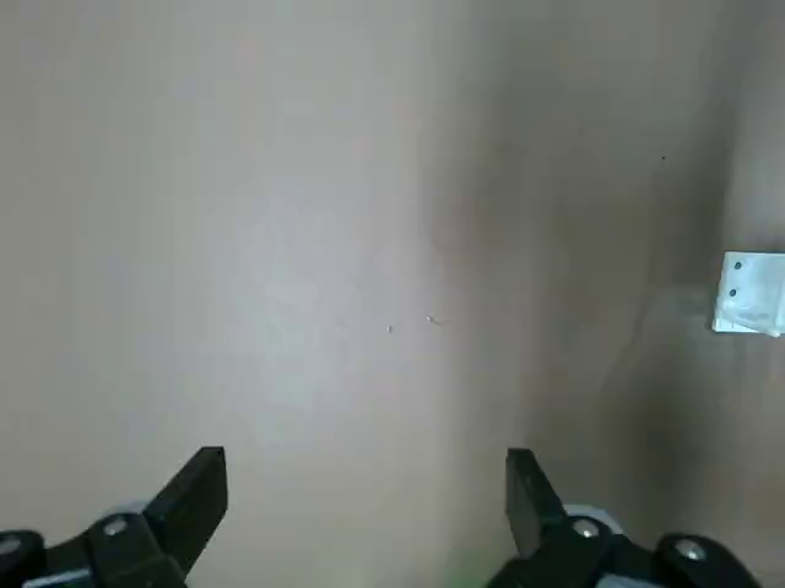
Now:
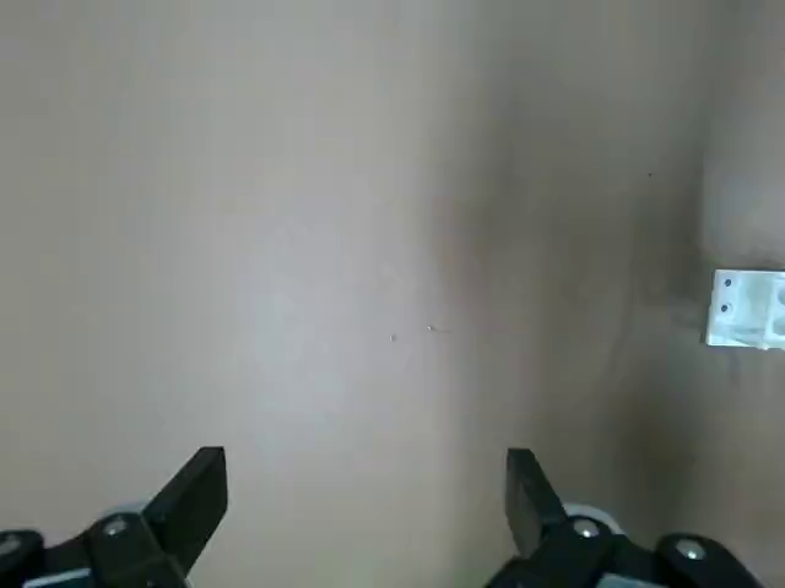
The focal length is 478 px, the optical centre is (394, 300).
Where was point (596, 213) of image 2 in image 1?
[601, 197]
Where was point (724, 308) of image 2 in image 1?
[732, 292]
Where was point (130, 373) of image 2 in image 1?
[118, 371]
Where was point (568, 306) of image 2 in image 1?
[572, 295]
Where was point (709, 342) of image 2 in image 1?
[716, 328]
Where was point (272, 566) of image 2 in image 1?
[272, 563]
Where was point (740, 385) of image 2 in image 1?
[748, 372]
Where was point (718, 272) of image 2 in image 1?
[728, 255]
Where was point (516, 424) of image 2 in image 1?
[519, 416]
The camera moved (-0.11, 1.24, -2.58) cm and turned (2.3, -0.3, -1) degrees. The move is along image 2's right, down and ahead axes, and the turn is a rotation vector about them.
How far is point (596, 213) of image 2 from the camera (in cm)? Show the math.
Match in image 1: (601, 197)
Lens distortion: small
Without the rotation = (601, 197) rotated by (-2.3, 0.3, 1) degrees = (604, 220)
Disparity in x = 604 - 596 = 8 px, too small to triangulate
Depth by eye ~ 59.4 cm
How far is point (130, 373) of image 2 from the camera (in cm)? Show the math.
Match in image 1: (118, 371)
Lens distortion: small
Without the rotation = (118, 371) rotated by (-2.3, 0.3, 1) degrees = (118, 386)
Disparity in y = 386 - 373 = 13 px
Pixels from centre = 386 - 300 = 86 px
Depth = (focal length * move down - pixels from centre * move ahead) / disparity = (478 * 1.24 - 86 * (-2.58)) / 13 = (592.72 - (-221.88)) / 13 = 814.6 / 13 = 62.7 cm
